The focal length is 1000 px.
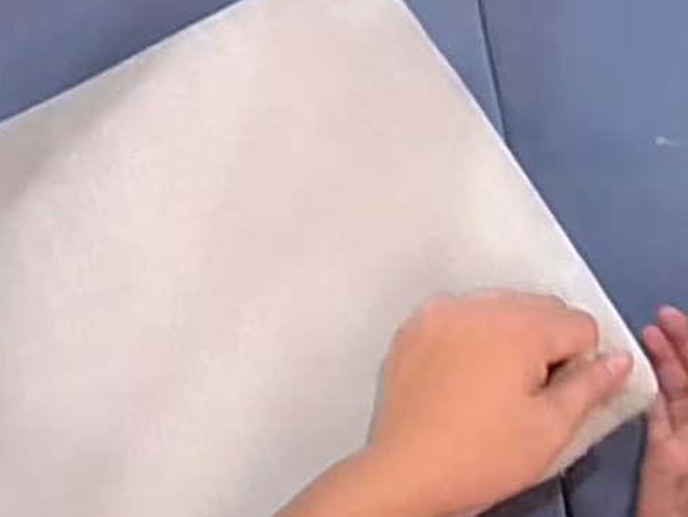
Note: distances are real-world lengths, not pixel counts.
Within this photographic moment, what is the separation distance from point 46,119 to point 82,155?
46 millimetres

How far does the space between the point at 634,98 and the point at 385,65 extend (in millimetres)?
223

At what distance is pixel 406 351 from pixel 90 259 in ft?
0.742

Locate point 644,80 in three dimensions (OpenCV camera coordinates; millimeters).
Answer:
(227, -133, 746)

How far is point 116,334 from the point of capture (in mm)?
582

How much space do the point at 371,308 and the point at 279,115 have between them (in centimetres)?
14.4

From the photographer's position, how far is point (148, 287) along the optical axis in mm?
593

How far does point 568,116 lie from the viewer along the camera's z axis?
74.2cm

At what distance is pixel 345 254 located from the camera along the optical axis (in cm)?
57.6

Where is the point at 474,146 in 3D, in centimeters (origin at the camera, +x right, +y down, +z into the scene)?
(7.8, -6.6, 59.5)

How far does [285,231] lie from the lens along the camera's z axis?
1.931 feet

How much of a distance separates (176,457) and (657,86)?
0.449 m

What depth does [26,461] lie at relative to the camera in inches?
22.04

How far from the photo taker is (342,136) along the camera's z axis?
1.997 ft

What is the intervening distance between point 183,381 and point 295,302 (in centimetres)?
7.6

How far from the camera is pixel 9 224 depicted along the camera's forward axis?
64.4cm

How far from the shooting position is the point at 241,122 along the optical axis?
63.0cm

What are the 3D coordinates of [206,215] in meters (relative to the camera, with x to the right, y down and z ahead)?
(-0.081, -0.025, 0.603)
